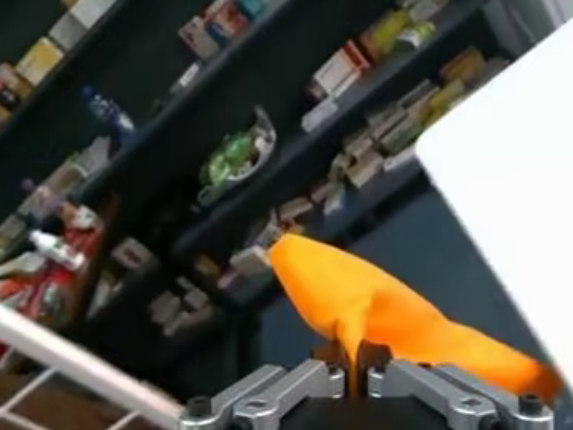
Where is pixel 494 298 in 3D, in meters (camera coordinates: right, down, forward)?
(0.612, 0.245, 1.412)

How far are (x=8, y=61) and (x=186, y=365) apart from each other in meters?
1.35

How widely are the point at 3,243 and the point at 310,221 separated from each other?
1.24m

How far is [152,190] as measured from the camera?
2015mm

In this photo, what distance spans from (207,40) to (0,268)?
985mm

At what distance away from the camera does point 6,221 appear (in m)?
2.03

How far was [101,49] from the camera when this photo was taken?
1730 mm

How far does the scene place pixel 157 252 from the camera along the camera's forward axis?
68.66 inches

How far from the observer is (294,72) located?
5.951 ft

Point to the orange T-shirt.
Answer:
(367,313)

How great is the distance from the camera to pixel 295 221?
2.11m

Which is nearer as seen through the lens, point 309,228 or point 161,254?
point 161,254

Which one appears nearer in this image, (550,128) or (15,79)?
(550,128)

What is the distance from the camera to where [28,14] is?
5.429ft

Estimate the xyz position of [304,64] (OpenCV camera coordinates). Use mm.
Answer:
(69, -534, 1800)

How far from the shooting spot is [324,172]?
205.2 cm

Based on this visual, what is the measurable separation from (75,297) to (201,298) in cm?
93.0

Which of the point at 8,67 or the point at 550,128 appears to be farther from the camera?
the point at 8,67
